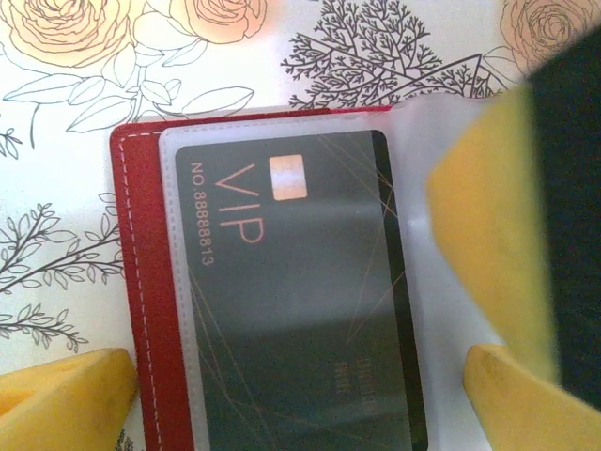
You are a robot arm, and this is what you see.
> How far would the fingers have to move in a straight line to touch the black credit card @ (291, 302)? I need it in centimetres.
Around 1.6 centimetres, I'd say.
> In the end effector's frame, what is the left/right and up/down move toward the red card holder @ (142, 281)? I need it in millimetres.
It's 42 millimetres left and 20 millimetres up in the gripper's frame.
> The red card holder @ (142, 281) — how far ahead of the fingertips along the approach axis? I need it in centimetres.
Around 0.5 centimetres forward.
